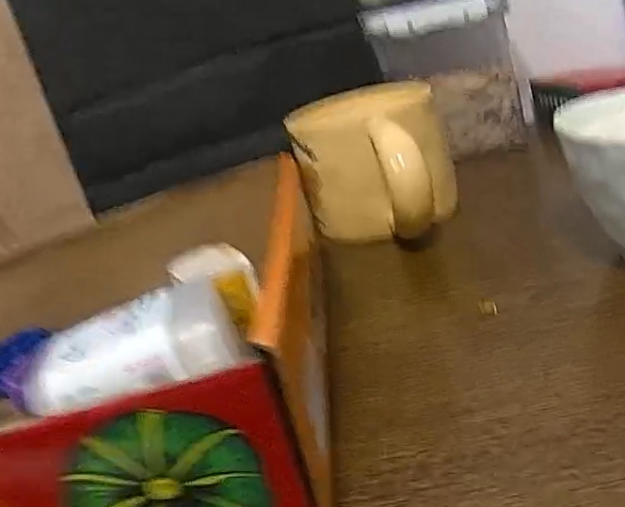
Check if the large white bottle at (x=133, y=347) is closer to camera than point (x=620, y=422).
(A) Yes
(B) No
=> (B) No
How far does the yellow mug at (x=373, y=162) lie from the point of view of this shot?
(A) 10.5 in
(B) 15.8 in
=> (B) 15.8 in
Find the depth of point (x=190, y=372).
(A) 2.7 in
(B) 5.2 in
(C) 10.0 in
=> (C) 10.0 in
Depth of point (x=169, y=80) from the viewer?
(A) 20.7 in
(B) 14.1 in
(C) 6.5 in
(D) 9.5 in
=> (A) 20.7 in
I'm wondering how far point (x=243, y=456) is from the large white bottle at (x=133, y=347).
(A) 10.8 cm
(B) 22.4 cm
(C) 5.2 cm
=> (A) 10.8 cm
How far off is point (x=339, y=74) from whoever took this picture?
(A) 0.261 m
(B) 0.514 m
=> (B) 0.514 m
